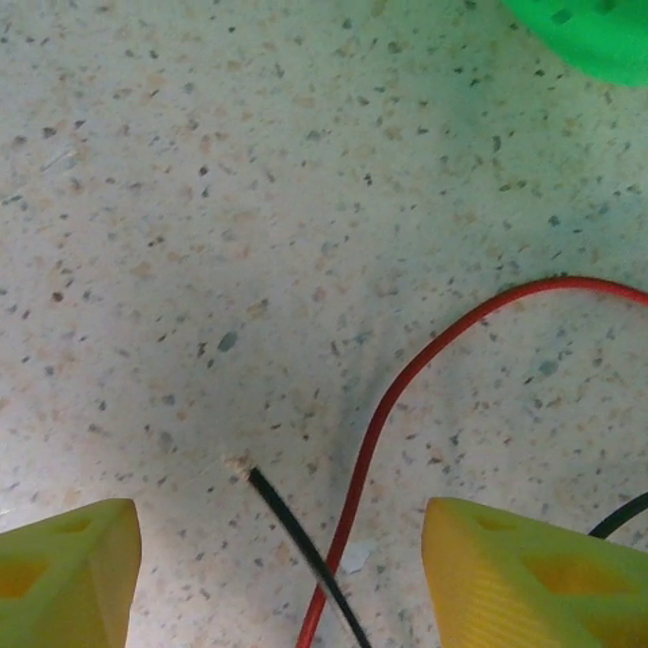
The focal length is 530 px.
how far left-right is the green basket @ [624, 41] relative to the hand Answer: right by 2.9 inches
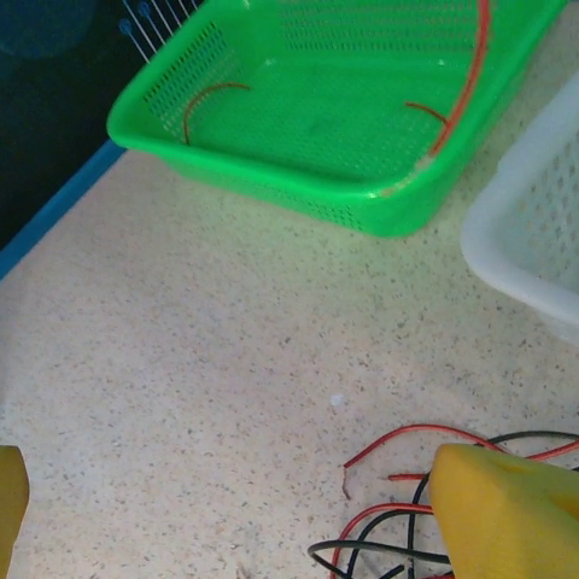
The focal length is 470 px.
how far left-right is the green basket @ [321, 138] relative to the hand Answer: right by 3.8 inches
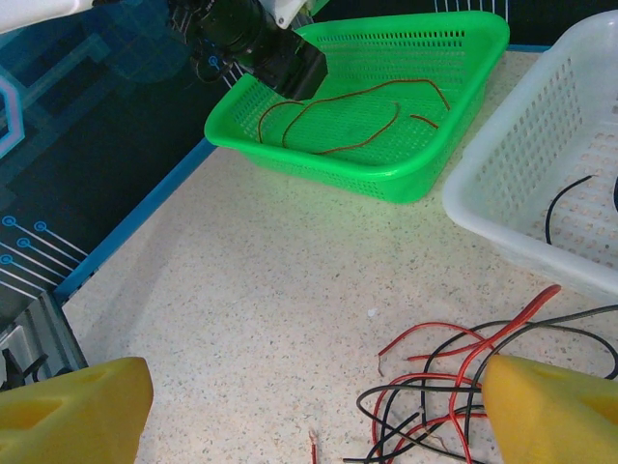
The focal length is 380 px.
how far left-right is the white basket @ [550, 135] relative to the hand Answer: right by 9.0 inches
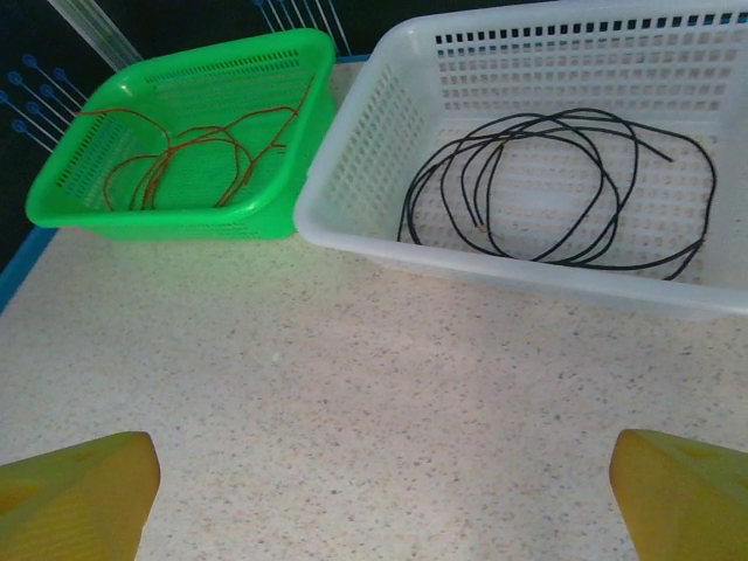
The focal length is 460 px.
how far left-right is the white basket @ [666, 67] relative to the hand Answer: right by 9.6 inches
